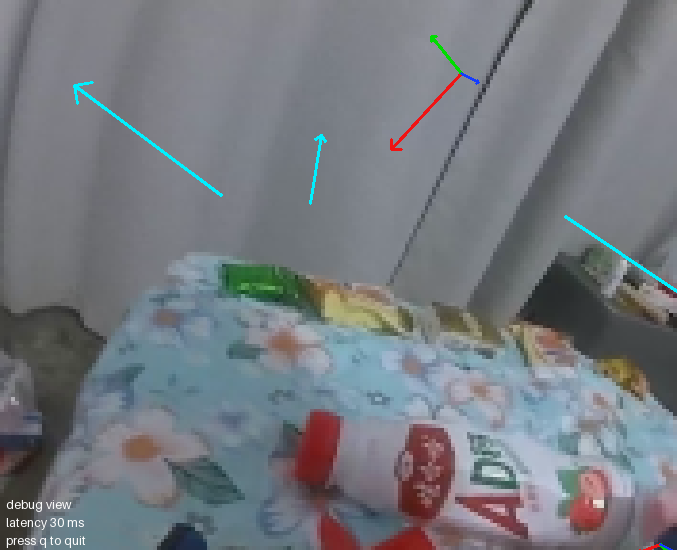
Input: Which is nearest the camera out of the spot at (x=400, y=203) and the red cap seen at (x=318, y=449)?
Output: The red cap seen at (x=318, y=449) sits closer.
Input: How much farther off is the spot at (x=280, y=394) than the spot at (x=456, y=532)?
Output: 6.1 cm, approximately.
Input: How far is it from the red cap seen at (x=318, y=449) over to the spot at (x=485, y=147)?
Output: 100.9 cm or so.
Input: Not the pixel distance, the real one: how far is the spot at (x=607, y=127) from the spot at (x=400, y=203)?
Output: Around 49.8 cm.
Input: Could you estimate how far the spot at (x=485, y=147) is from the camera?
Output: I'd estimate 114.7 cm.
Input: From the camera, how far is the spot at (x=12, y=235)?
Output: Roughly 100.7 cm.
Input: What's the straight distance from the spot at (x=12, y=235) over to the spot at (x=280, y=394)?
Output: Estimated: 94.8 cm.
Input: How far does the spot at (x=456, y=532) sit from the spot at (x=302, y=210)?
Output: Around 89.6 cm.
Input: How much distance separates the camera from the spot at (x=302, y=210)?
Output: Around 112.0 cm.
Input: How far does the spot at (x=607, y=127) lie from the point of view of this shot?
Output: 109.0 cm from the camera.
